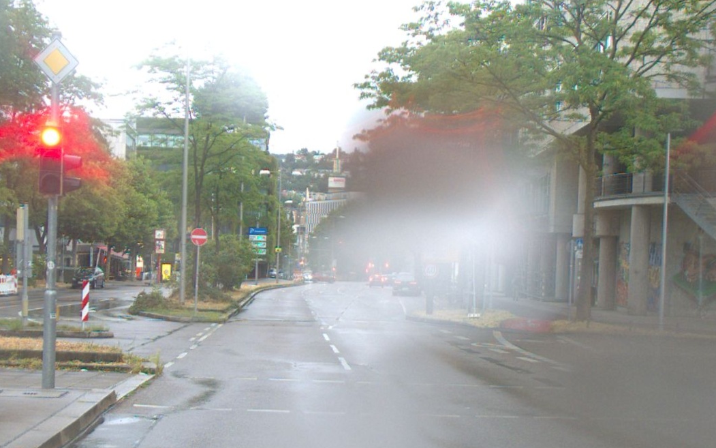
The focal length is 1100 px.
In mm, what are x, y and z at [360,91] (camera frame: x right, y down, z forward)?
(64, -5443, 47944)

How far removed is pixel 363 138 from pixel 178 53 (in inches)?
347

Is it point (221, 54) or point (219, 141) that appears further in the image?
point (219, 141)

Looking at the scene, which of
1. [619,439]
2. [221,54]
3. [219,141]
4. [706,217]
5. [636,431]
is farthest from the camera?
[219,141]

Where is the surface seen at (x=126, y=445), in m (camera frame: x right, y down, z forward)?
(-2.19, 2.00, 10.26)

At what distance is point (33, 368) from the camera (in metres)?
17.0

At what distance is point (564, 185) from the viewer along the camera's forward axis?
67.9 m

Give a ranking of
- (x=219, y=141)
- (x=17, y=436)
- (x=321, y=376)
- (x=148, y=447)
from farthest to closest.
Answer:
(x=219, y=141), (x=321, y=376), (x=148, y=447), (x=17, y=436)

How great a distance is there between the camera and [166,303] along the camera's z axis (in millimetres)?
42362

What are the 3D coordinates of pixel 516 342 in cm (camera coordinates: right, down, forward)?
(434, 310, 3022)

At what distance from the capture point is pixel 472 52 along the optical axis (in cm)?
3249

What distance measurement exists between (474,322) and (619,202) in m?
13.2

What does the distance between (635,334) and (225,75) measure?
23.0 meters

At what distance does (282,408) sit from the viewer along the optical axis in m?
13.9

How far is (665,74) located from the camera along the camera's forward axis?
123 ft

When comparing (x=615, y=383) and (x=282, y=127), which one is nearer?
(x=615, y=383)

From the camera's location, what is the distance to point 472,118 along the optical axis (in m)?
44.6

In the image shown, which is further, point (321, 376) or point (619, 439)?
point (321, 376)

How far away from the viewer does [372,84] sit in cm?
4744

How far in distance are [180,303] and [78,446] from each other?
32.8 meters

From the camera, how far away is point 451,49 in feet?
106

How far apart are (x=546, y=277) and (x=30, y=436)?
201 ft

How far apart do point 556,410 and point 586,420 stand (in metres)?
1.18
